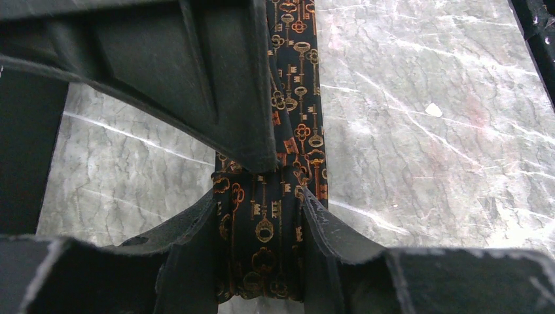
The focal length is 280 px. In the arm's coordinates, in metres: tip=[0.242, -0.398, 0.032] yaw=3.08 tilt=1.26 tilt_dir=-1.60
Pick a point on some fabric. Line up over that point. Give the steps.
Fabric: at (259, 197)
Spot straight below the gripper: (265, 191)
Error right in the image: about 0.000 m
Error up in the image: about -0.008 m
Image right, in the arm's axes = (cos(yaw), sin(yaw)) = (cos(3.08), sin(3.08)) = (-0.998, 0.062)
Image up, in the arm's axes = (-sin(yaw), cos(yaw)) = (-0.062, -0.998)
Move = error right * image right + error up * image up = 0.000 * (-0.998, 0.062) + (-0.008) * (-0.062, -0.998) = (0.000, 0.008) m
Target = tip + move = (0.242, -0.398) + (0.000, 0.008) = (0.242, -0.390) m
Distance to move = sqrt(0.000^2 + 0.008^2) = 0.008 m
Lined up before the move (within 0.02 m)? 0.008 < 0.02, so yes
